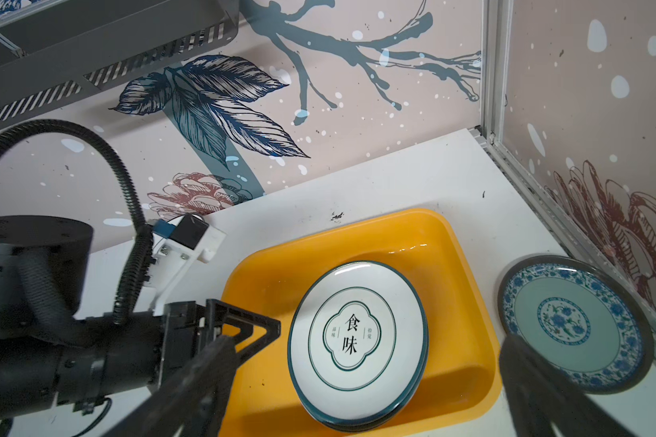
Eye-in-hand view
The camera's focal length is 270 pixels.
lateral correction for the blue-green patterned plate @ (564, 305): right
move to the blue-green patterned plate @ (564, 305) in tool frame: 25.0 cm right, then 18.1 cm down, then 18.7 cm forward
